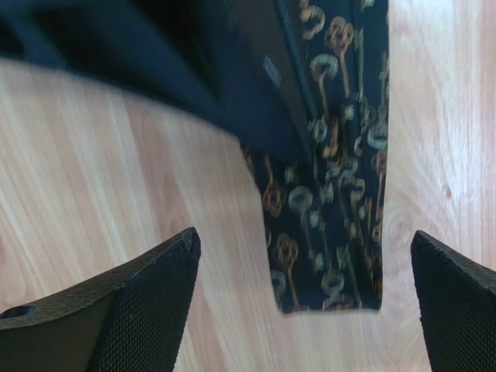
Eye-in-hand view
Would moving the gripper 4 cm in its pointing direction leave it still before the fabric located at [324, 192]?
No.
My fingers vs the fabric: how far apart, left to right?
Right 0.7 cm.
